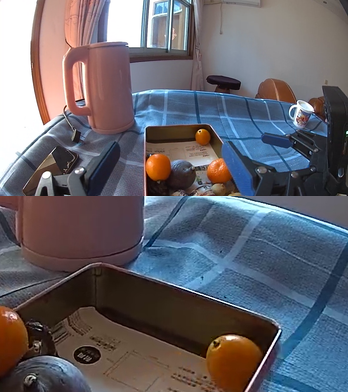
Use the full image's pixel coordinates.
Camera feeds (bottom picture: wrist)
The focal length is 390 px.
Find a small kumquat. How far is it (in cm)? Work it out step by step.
Pixel: (233, 363)
Edge pixels: (216, 387), (243, 336)
Size in the image = sqrt((243 - 216)^2 + (387 - 336)^2) = 58 px
Actual size ≈ 3.6 cm
Distance from the camera = focal length * actual size / size in the image = 390 * 3.6 / 58 = 24.2 cm
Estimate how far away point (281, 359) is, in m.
0.289
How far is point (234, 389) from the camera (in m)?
0.239
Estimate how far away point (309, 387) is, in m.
0.266
